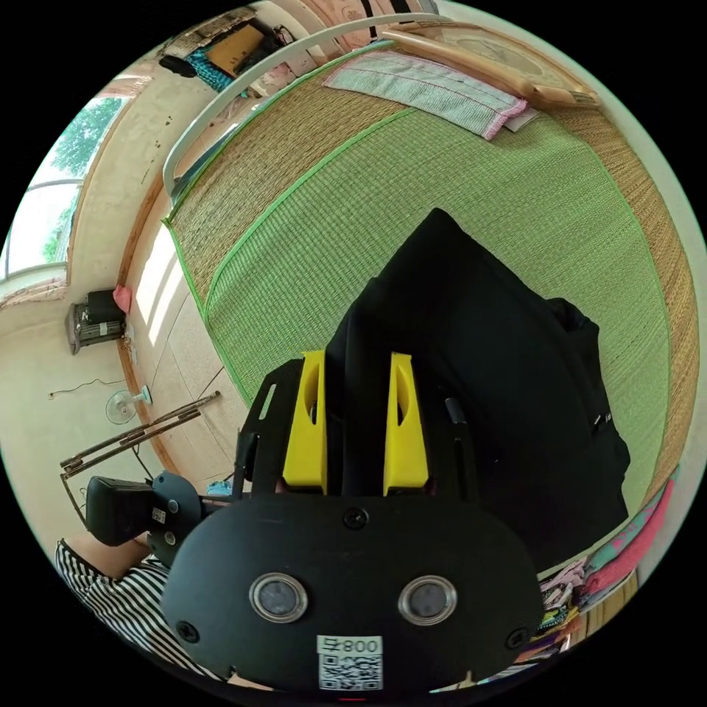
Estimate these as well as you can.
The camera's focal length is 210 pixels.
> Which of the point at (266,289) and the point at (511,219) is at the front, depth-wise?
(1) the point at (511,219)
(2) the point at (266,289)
(1)
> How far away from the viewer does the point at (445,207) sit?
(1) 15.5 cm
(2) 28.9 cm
(2)
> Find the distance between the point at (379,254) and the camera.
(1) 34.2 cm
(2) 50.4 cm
(1)
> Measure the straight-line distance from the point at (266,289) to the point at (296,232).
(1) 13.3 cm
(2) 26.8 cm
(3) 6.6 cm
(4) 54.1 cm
(1)
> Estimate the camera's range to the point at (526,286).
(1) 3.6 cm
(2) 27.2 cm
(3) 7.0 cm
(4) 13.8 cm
(2)
